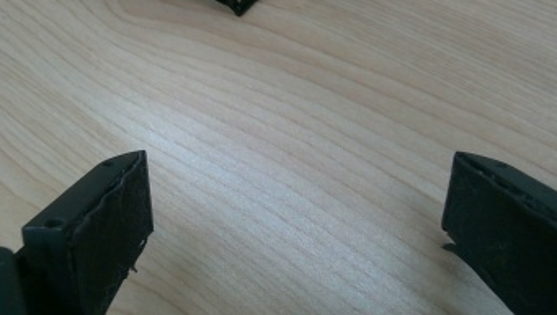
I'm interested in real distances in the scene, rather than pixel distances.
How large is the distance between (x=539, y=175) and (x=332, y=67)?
3.07 inches

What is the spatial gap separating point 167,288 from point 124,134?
0.194ft

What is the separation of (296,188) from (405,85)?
5.7cm

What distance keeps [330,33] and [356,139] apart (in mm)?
50

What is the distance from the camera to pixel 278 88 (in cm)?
13.6

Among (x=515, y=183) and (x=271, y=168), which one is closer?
(x=515, y=183)

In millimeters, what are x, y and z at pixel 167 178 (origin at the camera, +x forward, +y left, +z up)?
(124, 39, -7)

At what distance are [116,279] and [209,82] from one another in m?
0.087

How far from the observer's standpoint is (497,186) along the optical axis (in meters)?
0.074

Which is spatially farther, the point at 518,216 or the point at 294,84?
the point at 294,84

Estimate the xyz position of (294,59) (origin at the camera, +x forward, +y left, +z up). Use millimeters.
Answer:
(141, -6, 39)

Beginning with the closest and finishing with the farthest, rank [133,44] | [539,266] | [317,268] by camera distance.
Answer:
[539,266] < [317,268] < [133,44]

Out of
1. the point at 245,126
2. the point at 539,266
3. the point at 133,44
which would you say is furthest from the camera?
the point at 133,44

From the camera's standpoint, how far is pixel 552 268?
0.063m

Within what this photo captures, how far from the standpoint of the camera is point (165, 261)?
112mm

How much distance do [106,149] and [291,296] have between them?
0.277ft

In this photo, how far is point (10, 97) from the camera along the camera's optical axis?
14.3cm

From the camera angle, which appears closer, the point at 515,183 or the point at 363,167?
the point at 515,183

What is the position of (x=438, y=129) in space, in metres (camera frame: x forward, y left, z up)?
(0.125, -0.055, 0.010)

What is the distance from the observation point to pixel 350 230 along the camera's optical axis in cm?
11.2

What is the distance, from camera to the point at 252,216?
11.6cm

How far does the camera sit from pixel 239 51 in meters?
0.145

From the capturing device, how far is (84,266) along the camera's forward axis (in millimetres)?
62
